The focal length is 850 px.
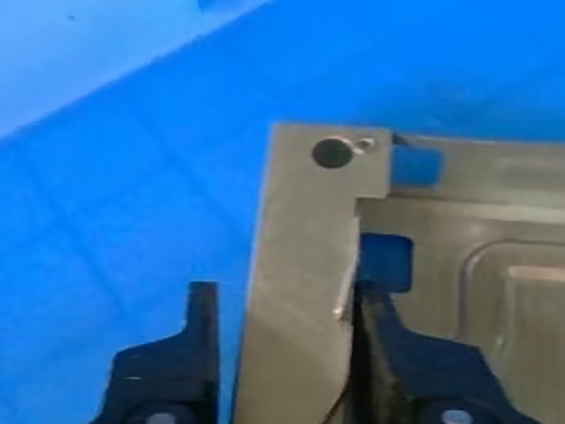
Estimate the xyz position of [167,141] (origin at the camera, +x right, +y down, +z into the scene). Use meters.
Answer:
(-0.032, -0.019, 0.237)

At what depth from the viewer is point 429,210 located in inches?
8.16

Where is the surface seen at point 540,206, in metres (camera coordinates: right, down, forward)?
(0.061, -0.001, 0.207)

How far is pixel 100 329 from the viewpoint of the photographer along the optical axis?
0.668 feet

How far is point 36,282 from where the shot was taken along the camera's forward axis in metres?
0.212

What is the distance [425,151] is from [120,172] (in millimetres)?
83

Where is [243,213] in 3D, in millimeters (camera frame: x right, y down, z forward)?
(-10, 1, 222)

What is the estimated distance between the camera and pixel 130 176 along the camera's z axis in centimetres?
23.0

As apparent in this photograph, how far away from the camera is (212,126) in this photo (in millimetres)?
239

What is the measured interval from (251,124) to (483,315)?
8.6 centimetres

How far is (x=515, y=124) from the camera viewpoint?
237 mm

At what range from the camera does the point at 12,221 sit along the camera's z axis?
0.732ft

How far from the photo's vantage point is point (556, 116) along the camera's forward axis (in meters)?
0.238

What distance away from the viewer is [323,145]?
18.2 cm
